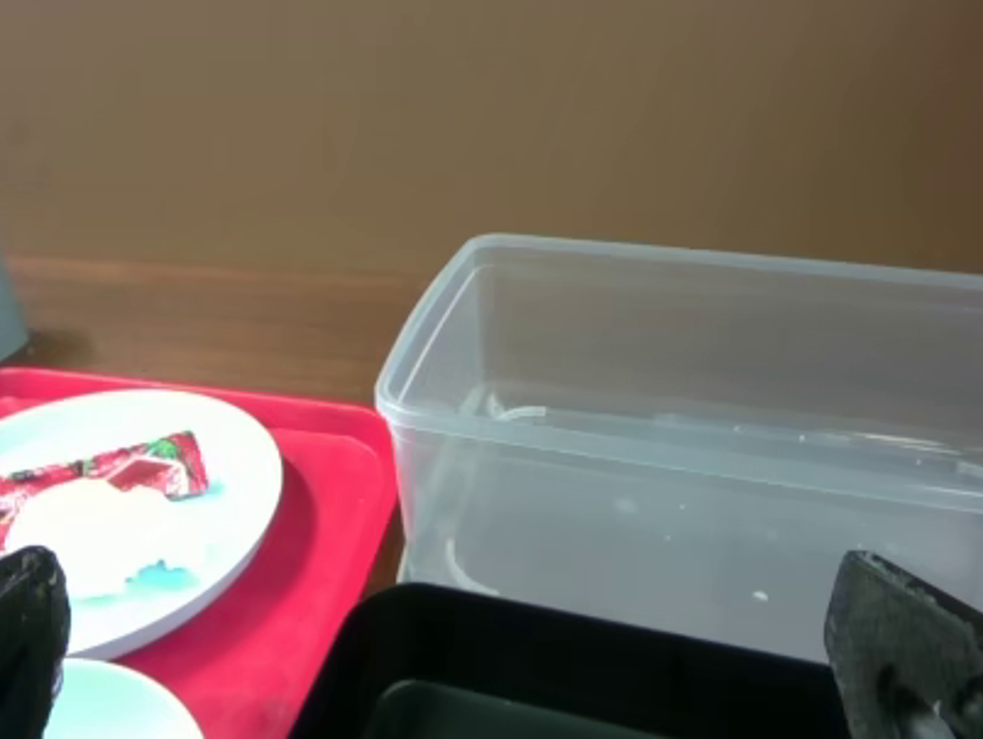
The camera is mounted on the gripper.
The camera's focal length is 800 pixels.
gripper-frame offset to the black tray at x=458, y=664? 0.003m right; 0.172m down; 0.136m forward
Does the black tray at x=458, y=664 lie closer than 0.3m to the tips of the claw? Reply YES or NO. YES
